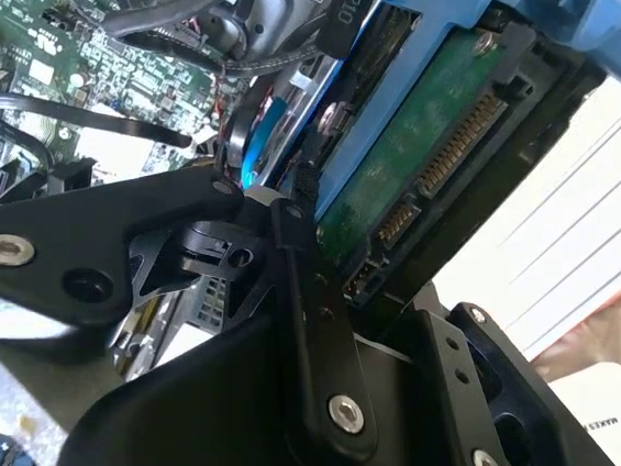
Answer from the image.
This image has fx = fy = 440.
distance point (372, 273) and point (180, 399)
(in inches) around 2.3 inches
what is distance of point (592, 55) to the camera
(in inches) around 3.0 inches
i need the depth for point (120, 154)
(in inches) around 12.0 inches
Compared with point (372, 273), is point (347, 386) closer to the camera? yes
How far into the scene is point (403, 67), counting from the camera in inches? around 4.7 inches
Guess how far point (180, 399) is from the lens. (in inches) around 2.4 inches
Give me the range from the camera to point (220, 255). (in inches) around 4.1 inches
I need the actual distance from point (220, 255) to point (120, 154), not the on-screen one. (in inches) around 9.4 inches
